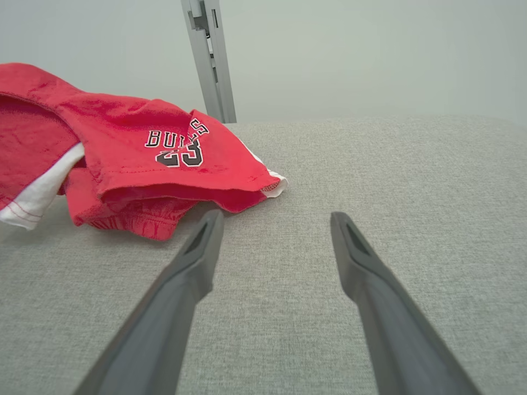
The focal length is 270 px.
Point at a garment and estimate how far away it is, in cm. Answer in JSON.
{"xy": [9, 128], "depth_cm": 20.2}
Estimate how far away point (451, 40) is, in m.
0.58
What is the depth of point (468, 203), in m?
0.23
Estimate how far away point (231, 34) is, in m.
0.60
